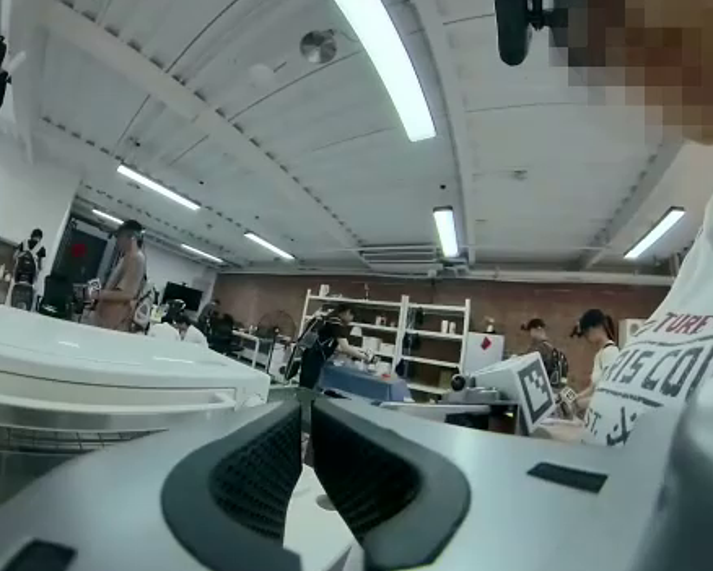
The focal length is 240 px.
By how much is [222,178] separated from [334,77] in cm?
216.6

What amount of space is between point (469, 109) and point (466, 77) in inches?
11.64

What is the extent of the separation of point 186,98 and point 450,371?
185.61 inches

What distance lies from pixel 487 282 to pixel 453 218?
2009 millimetres

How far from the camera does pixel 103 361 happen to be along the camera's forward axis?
17.3 centimetres

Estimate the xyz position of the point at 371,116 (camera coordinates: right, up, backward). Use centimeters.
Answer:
(18.3, 141.8, -185.4)

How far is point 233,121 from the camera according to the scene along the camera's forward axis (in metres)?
1.901

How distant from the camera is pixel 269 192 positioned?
3.178 m

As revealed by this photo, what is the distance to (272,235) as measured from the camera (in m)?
4.607

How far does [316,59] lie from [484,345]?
13.010ft

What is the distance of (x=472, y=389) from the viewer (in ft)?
0.767

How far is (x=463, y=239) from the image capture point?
358.0cm

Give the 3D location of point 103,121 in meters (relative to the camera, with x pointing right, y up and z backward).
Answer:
(-2.752, 1.927, -1.521)

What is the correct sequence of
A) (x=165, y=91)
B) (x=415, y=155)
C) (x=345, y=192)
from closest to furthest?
(x=165, y=91) < (x=415, y=155) < (x=345, y=192)

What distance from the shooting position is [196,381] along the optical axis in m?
0.262

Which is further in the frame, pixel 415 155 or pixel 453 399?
pixel 415 155

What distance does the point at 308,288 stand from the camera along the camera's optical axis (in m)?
5.097

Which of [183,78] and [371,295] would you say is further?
[371,295]

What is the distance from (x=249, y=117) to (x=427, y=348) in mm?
3953

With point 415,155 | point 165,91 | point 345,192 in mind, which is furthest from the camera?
point 345,192

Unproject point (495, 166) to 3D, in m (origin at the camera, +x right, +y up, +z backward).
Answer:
(1.410, 1.139, -2.220)

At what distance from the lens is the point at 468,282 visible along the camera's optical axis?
425.0 cm

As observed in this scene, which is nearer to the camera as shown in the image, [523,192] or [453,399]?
[453,399]
